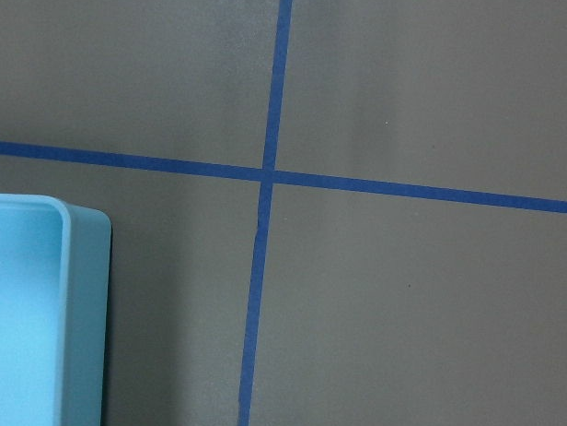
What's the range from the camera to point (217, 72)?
roughly 340mm
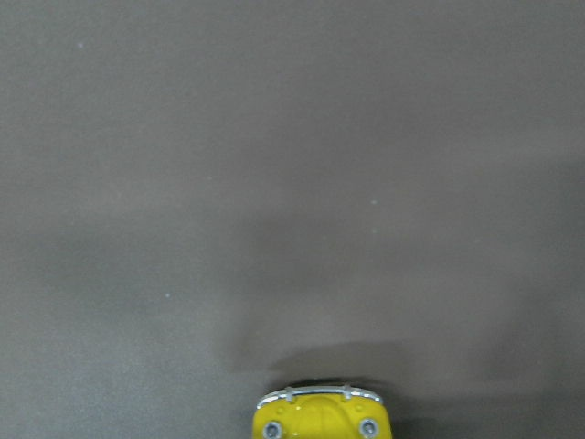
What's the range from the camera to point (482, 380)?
roughly 153mm
